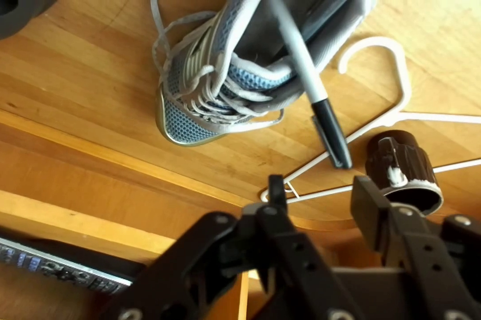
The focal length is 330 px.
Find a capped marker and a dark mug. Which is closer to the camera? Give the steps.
Capped marker: pixel (301, 58), depth ≈ 21.1 cm
Dark mug: pixel (416, 164), depth ≈ 34.6 cm
Compare the depths: 21.1 < 34.6
Answer: capped marker
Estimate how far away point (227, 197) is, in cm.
51.0
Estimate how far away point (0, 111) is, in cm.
40.0
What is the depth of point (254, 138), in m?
0.41
